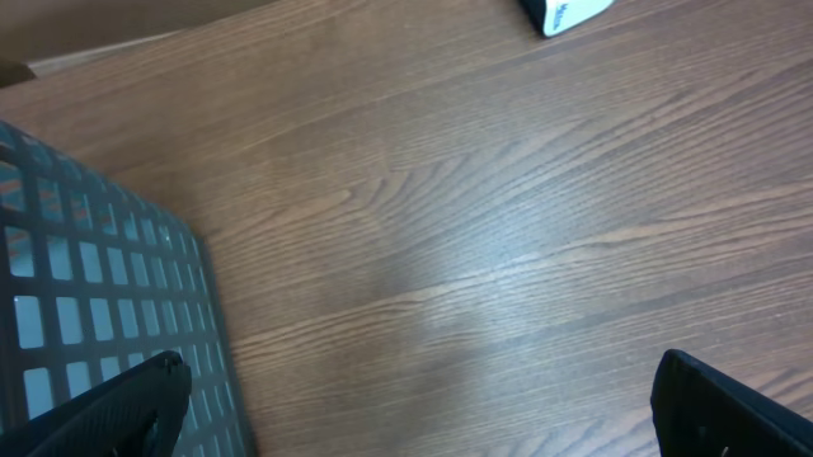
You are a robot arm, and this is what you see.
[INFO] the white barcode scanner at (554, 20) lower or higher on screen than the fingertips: higher
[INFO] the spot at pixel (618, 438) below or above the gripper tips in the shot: below
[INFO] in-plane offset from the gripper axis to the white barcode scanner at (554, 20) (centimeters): right: 15.1 and up: 8.0
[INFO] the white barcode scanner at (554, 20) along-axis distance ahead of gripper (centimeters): 40.6
